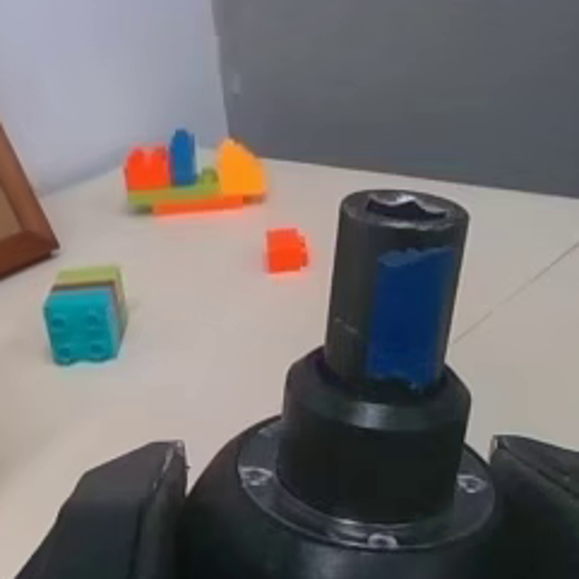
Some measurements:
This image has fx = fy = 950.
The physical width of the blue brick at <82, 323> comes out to 3.4 cm.
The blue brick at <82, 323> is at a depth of 45.9 cm.
